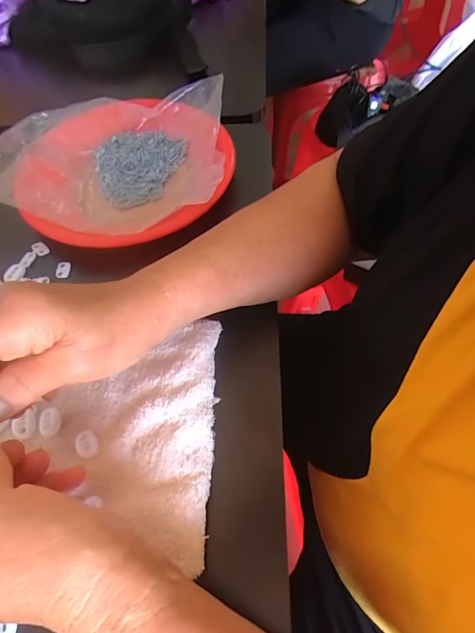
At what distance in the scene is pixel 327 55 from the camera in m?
1.111

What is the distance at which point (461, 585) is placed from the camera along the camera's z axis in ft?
0.562

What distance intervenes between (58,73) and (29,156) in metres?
0.297

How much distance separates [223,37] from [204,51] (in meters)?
0.059

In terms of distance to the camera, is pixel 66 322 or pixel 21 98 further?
pixel 21 98

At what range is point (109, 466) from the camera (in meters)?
0.251

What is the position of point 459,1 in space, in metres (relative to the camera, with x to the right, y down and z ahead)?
(0.783, -1.104, 1.511)

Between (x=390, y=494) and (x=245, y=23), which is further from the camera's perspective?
(x=245, y=23)

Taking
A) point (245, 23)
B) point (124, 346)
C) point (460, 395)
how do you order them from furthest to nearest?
point (245, 23)
point (124, 346)
point (460, 395)

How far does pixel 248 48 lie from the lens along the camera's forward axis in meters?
0.783

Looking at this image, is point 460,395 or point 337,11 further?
point 337,11

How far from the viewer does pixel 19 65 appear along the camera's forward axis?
1.997 ft

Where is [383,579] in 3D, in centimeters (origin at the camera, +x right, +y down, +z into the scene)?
(9.2, 16.9, 23.1)

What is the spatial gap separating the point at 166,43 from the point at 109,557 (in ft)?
2.337

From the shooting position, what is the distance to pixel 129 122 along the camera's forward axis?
485mm

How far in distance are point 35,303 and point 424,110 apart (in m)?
0.254

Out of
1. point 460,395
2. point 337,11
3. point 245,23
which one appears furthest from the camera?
point 337,11

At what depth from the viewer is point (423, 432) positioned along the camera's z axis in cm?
20.6

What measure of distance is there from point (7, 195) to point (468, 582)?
1.505ft

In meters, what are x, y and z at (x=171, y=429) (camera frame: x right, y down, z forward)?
(-0.046, 0.080, 0.258)

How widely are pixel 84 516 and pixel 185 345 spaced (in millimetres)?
152

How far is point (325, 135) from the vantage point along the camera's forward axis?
92.7cm

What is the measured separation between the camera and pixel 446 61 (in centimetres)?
138.0
